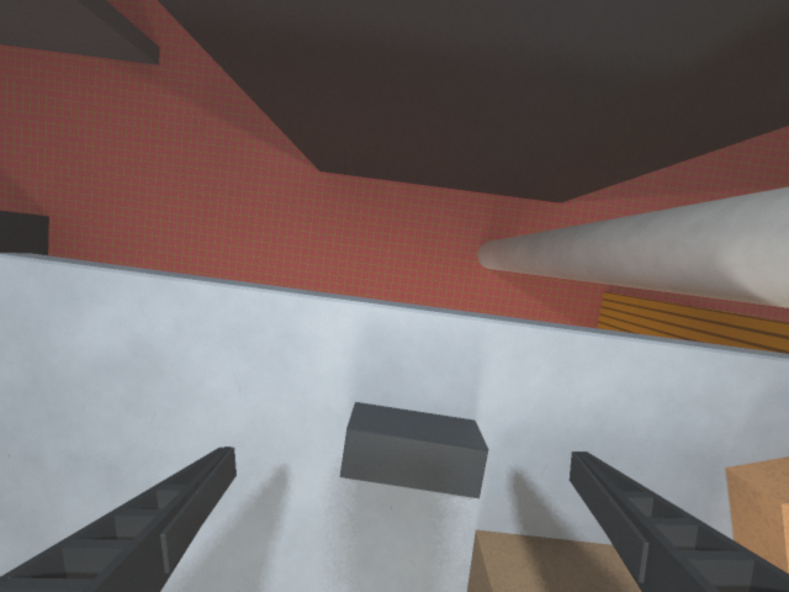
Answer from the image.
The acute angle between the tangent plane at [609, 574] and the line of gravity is 0 deg.
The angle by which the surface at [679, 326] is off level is 90 deg.
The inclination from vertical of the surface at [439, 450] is 89 deg.
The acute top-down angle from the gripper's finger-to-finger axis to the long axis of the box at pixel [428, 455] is 9 deg.
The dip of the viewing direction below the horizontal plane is 84 deg.
